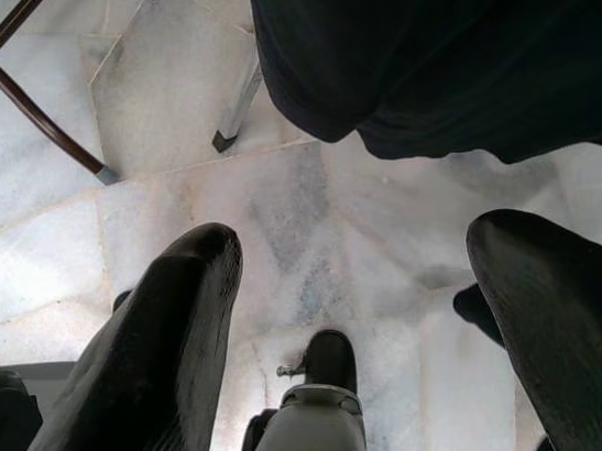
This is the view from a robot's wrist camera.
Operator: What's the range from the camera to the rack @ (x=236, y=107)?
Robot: 63.1 centimeters
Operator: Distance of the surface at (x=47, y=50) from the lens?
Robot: 69.8 centimeters
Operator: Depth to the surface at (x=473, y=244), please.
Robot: 10.1 centimeters
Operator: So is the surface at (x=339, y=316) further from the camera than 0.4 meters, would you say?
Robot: Yes
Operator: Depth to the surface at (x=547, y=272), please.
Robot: 7.4 centimeters
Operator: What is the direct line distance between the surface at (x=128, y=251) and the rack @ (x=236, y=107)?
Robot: 27.3 centimeters
